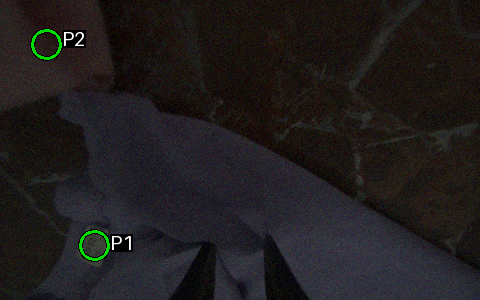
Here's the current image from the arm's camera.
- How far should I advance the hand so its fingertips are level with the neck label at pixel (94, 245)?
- 0.7 cm.
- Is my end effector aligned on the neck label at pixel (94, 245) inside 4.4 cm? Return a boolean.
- False
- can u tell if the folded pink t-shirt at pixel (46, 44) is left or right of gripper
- Left.
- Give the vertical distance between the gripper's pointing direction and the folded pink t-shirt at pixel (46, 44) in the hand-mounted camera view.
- Up 9.1 cm.
